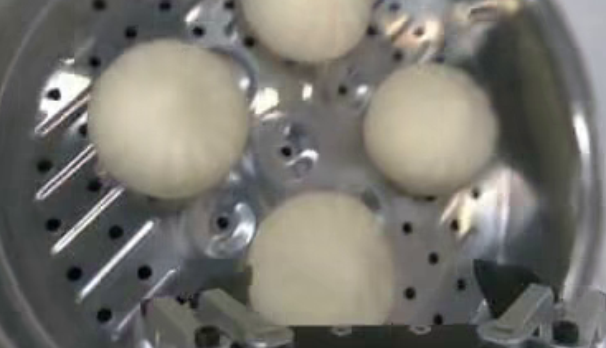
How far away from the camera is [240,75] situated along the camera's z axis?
299 millimetres

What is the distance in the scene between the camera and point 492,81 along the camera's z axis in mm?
300

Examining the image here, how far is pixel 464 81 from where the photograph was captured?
0.282 meters

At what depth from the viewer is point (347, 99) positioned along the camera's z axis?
31.2 centimetres

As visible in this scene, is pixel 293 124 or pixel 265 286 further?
pixel 293 124

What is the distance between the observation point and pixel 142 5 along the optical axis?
0.965 feet

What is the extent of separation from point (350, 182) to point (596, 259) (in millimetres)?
129

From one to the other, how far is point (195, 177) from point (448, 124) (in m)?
0.129

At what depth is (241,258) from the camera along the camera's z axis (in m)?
0.278

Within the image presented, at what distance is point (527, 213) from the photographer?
0.276m

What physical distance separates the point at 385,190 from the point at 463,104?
65mm

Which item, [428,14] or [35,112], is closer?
[35,112]

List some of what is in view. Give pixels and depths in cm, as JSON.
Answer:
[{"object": "baozi", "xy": [169, 117], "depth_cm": 23.8}]

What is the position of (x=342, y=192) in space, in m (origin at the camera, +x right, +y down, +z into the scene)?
(0.022, 0.010, 0.300)

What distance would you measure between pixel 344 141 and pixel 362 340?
16.0 cm

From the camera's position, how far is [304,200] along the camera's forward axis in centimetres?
25.5

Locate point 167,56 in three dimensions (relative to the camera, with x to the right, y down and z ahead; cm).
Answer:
(-6.1, -5.3, 24.9)

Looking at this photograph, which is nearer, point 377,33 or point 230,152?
point 230,152
